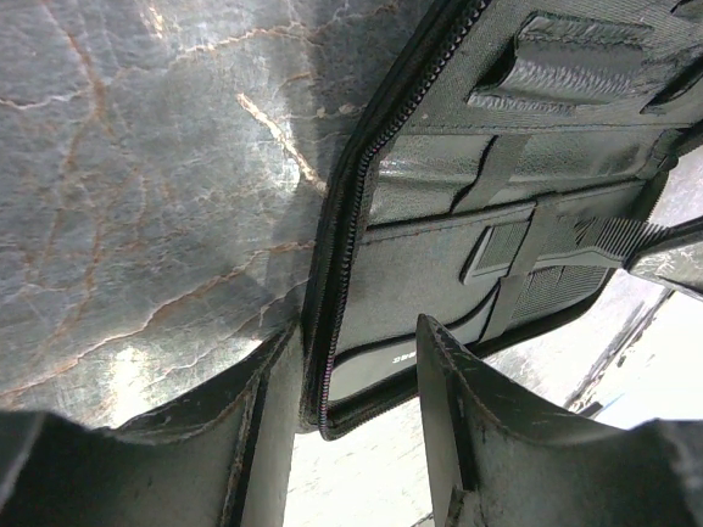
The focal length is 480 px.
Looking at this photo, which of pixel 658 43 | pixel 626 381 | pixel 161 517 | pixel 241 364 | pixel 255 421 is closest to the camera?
pixel 161 517

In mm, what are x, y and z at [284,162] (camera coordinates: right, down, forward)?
(-16, -24, 114)

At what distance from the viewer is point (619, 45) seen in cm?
12.8

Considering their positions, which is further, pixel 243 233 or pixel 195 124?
pixel 243 233

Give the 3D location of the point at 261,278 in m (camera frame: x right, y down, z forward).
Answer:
(-0.024, 0.004, 0.130)

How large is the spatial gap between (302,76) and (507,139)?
0.226ft

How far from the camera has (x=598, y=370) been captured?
0.52 metres

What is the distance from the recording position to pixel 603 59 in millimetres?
126

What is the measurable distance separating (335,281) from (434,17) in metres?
0.07

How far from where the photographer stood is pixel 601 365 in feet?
1.67

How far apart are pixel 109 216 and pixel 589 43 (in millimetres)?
121

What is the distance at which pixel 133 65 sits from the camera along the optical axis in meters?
0.08

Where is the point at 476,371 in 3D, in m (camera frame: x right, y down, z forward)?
(0.026, 0.022, 0.097)

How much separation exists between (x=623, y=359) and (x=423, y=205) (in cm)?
52.7

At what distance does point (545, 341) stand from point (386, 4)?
279mm

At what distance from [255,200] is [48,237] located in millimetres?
43

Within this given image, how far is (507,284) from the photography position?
209mm

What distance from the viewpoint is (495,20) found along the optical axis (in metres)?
0.10

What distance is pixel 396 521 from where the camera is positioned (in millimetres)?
354

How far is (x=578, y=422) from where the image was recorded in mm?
70

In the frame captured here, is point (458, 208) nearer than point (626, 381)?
Yes

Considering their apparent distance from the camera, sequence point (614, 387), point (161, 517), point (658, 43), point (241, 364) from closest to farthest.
point (161, 517), point (241, 364), point (658, 43), point (614, 387)

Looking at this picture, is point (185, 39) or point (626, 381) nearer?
point (185, 39)
